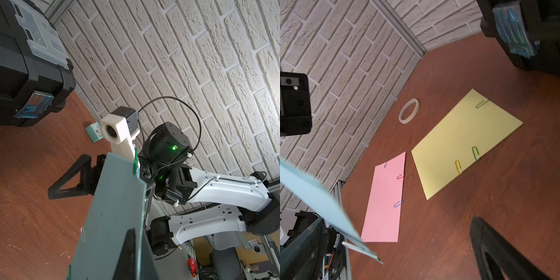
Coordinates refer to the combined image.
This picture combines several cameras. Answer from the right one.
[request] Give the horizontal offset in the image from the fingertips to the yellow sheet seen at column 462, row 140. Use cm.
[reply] right 12.3
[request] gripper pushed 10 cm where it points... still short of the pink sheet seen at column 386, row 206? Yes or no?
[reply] Yes
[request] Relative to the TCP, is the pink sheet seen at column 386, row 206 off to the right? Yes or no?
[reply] No
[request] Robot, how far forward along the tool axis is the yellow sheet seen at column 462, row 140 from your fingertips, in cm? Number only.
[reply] 21.6
